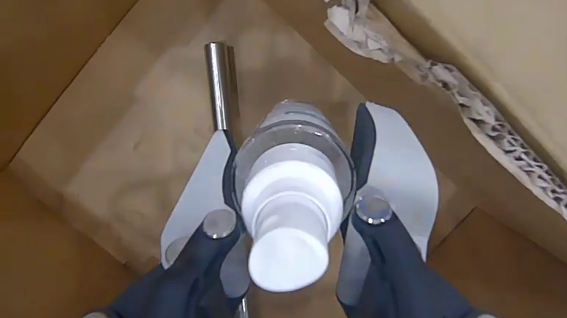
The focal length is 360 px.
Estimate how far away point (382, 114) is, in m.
0.12
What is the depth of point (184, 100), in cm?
25.5
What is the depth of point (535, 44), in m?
0.11
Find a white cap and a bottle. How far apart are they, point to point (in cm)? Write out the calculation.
White cap: pixel (293, 202), depth ≈ 8.0 cm
Bottle: pixel (293, 170), depth ≈ 8.7 cm
Offset in the image plane ≈ 0.6 cm
Depth offset = 8.7 - 8.0 = 0.7 cm
Distance = √(offset in the image plane² + depth offset²) = √(0.6² + 0.7²) = 0.9 cm
